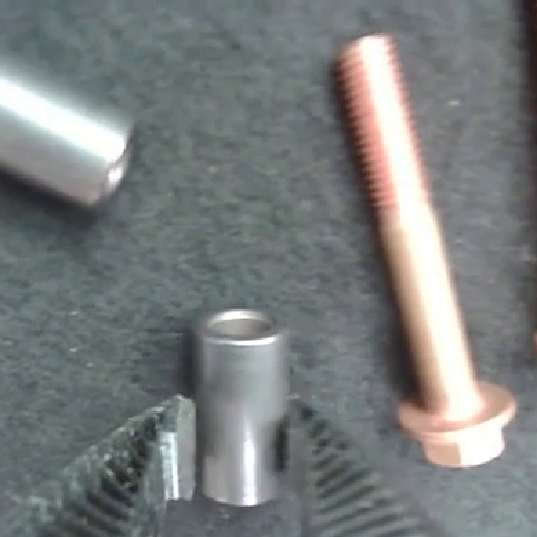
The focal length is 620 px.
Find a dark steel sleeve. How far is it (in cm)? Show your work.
Position in the image: (240, 403)
Edges: (242, 309), (242, 505)
Size in the image = 505 - 309 = 196 px
True size ~ 4.0 cm
Depth = focal length * true size / size in the image = 620 * 4.0 / 196 = 12.7 cm
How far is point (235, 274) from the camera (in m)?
0.134
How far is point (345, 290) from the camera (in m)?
0.134
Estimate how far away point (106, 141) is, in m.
0.115
